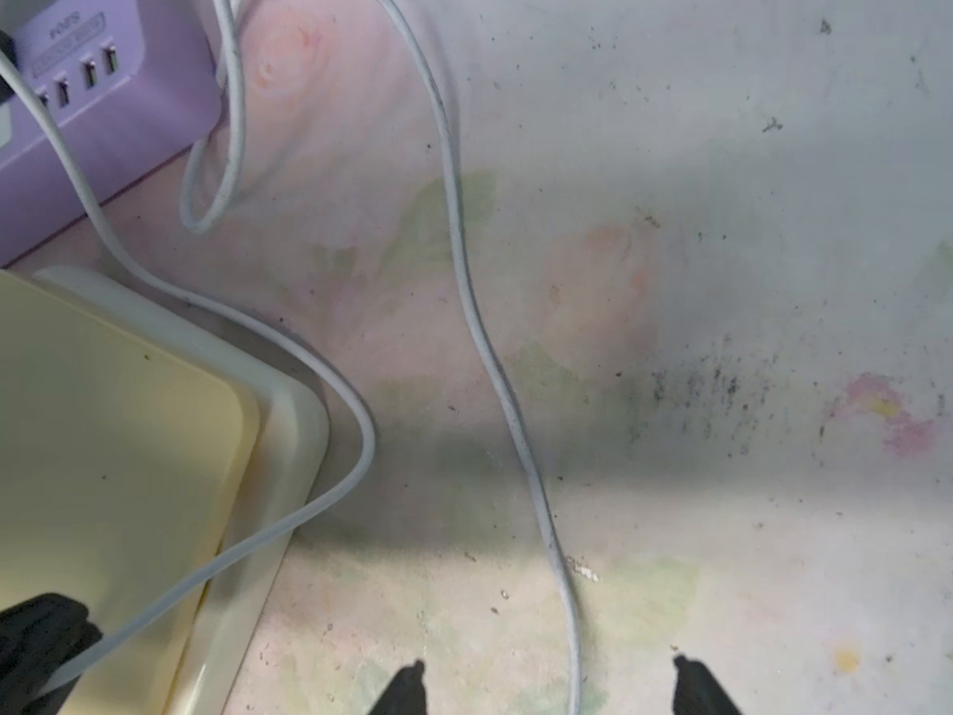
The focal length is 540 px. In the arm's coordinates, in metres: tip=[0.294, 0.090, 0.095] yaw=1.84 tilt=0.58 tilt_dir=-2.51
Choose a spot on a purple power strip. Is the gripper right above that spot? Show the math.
Purple power strip: pixel (112, 54)
Going straight down, the gripper lands at: (600, 565)
Error right in the picture ≈ -0.170 m
Error up in the picture ≈ 0.165 m
Picture right, in the arm's axes = (cos(yaw), sin(yaw)) = (cos(1.84), sin(1.84)) = (-0.266, 0.964)
Picture up, in the arm's axes = (-sin(yaw), cos(yaw)) = (-0.964, -0.266)
Move = error right × picture right + error up × picture up = -0.170 × (-0.266, 0.964) + 0.165 × (-0.964, -0.266) = (-0.114, -0.208) m
Goal = tip + move = (0.294, 0.090) + (-0.114, -0.208) = (0.180, -0.118) m
Distance to move = √((-0.114)² + (-0.208)²) = 0.237 m
Lined up (within 0.02 m)? 0.237 ≥ 0.02, so no
